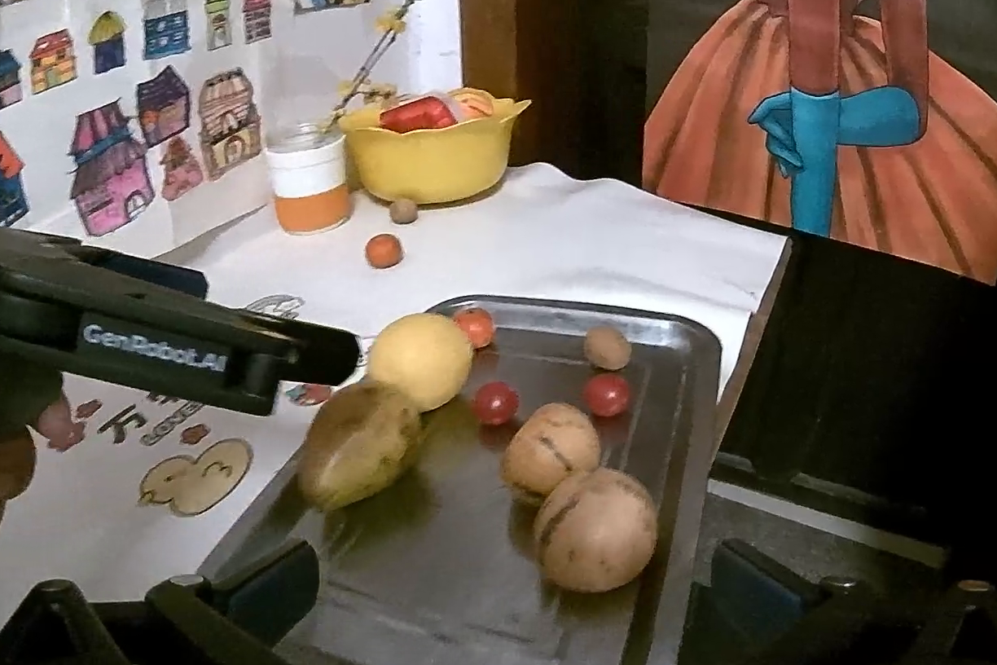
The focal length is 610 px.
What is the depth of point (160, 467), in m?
0.315
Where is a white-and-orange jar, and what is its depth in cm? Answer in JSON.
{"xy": [309, 181], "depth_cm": 55.3}
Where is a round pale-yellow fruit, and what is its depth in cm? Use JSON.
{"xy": [424, 358], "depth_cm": 32.6}
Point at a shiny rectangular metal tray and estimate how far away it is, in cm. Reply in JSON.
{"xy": [663, 358], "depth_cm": 38.4}
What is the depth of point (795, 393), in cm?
98.4
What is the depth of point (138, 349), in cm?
12.0
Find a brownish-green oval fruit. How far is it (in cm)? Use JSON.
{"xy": [363, 455], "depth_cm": 27.2}
